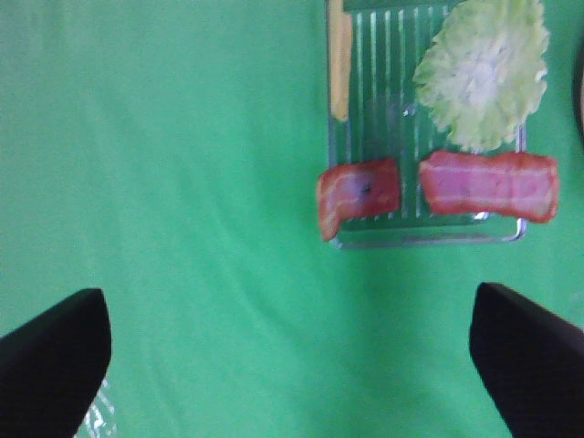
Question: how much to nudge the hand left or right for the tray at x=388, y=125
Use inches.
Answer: Right: 3.2 in

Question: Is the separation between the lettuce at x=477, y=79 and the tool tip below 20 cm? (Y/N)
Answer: N

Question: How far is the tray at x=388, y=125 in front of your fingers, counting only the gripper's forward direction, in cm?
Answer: Approximately 25.6 cm

